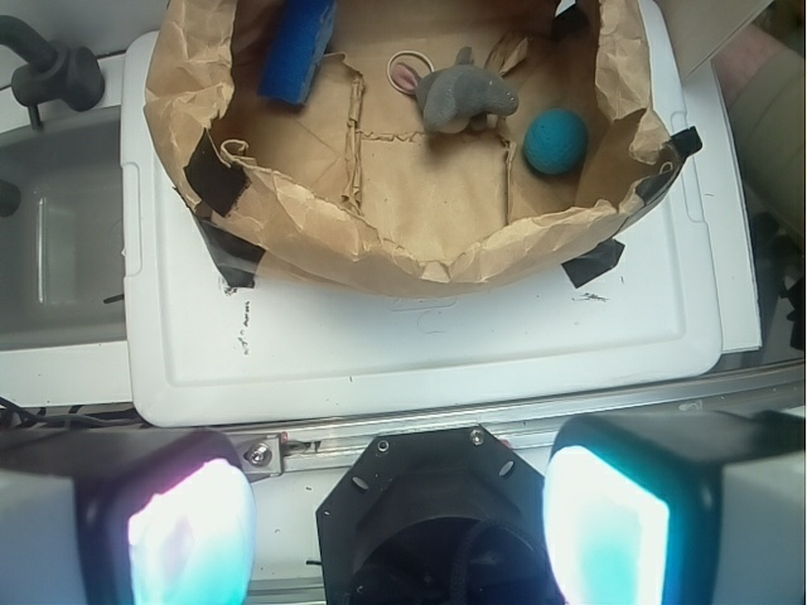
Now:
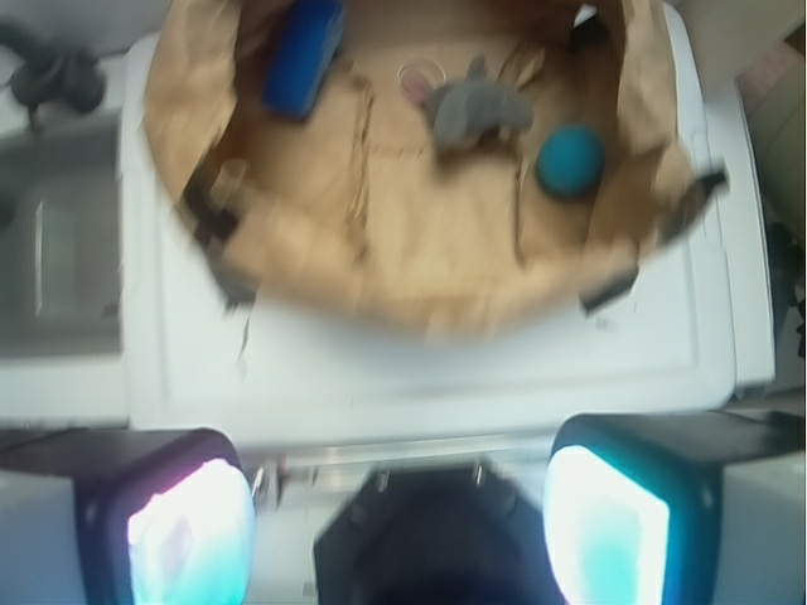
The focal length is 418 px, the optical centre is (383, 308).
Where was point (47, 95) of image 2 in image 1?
[47, 94]
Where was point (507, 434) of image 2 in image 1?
[503, 405]
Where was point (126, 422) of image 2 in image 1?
[130, 404]
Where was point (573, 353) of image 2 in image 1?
[563, 325]
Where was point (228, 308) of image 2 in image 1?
[229, 292]
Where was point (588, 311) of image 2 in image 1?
[576, 285]
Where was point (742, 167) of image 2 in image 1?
[721, 147]
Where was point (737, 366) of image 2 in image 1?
[722, 334]
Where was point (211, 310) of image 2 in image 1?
[212, 294]
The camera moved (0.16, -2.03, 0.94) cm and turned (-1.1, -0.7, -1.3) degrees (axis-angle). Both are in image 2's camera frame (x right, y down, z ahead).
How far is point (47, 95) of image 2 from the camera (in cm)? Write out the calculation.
Match in image 1: (47, 94)
Lens distortion: too large to triangulate
Depth by eye ≈ 28.0 cm
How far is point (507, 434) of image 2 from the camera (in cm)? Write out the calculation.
Match in image 1: (503, 405)
Lens distortion: small
With the camera's turn undone = (503, 405) rotated by (1.1, 0.7, 1.3) degrees = (506, 400)
Shift in y = 400 - 434 = -34 px
Pixels from centre = 400 - 308 = 92 px
Depth = (focal length × move down - pixels from centre × move ahead) / shift = (418 × (-2.03) - 92 × 0.94) / (-34) = (-848.54 - 86.48) / (-34) = -935.02 / (-34) = 27.5 cm
